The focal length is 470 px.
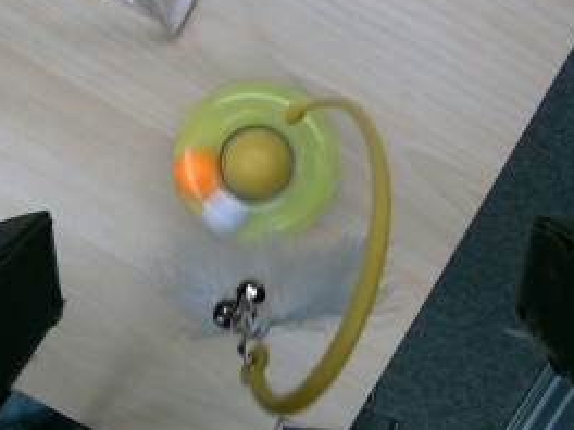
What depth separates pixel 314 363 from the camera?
1.008 ft

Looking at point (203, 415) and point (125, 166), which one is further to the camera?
point (203, 415)

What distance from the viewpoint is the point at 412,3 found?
29.1 cm

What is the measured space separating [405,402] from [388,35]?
934 millimetres

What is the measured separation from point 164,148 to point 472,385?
38.88 inches

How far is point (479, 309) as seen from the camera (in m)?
1.04

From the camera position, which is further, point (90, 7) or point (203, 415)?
point (203, 415)

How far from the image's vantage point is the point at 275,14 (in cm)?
28.3

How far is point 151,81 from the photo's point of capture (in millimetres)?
279

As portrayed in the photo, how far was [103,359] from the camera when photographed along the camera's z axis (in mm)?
295

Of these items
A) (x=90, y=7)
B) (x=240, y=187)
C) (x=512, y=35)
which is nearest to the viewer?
(x=240, y=187)

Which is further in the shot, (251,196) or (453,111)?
(453,111)

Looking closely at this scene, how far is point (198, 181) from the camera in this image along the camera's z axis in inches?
9.35

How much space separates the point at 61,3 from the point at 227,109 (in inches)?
5.29

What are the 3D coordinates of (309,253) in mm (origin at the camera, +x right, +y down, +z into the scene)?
(13, 23, 294)

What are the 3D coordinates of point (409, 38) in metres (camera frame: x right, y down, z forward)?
(0.075, -0.109, 0.293)

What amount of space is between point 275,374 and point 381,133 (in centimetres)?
16.6

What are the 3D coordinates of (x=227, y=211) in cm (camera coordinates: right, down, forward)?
(-3.1, -0.2, 24.2)

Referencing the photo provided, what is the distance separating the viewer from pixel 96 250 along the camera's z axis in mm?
287

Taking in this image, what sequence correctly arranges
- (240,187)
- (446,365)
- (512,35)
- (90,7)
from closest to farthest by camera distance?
1. (240,187)
2. (90,7)
3. (512,35)
4. (446,365)

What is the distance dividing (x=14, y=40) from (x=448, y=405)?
1068mm

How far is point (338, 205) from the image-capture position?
0.979 ft

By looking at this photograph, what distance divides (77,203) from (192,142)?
9.9cm
